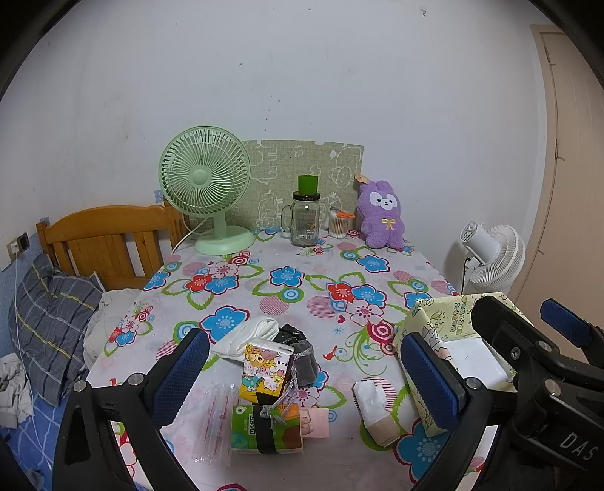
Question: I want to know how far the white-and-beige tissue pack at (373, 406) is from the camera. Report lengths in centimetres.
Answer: The white-and-beige tissue pack at (373, 406) has a depth from the camera of 22.7 centimetres.

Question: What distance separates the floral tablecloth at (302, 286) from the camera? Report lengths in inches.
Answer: From the viewpoint of this photo, the floral tablecloth at (302, 286) is 18.4 inches away.

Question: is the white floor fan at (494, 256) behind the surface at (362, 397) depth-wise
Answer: Yes

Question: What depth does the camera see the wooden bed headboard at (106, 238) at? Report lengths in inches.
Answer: The depth of the wooden bed headboard at (106, 238) is 25.9 inches.

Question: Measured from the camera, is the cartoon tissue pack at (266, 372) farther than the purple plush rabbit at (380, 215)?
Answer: No

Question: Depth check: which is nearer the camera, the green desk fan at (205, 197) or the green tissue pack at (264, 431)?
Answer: The green desk fan at (205, 197) and the green tissue pack at (264, 431) differ in depth, and the closer of them is the green tissue pack.

